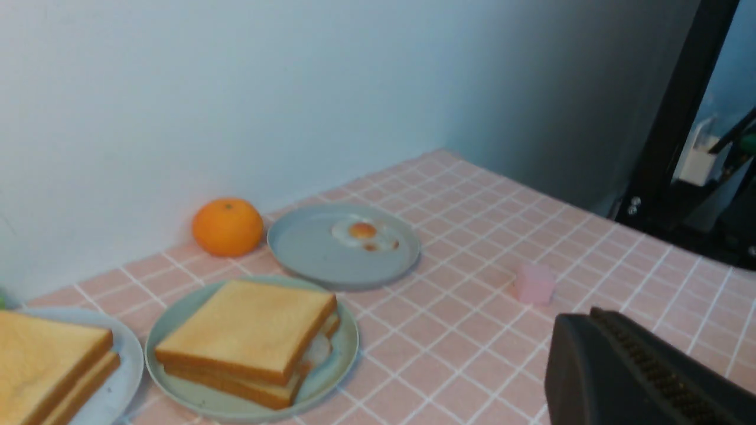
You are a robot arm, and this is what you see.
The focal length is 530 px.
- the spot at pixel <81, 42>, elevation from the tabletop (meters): 0.238
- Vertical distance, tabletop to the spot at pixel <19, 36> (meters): 0.247
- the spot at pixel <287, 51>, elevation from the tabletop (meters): 0.211
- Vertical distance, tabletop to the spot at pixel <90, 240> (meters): 0.040
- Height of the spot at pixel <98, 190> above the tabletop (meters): 0.093
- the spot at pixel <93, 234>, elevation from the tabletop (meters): 0.045
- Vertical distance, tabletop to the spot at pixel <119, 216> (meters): 0.057
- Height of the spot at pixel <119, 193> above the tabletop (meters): 0.084
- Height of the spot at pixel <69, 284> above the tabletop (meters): 0.000
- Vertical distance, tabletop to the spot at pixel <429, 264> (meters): 0.000
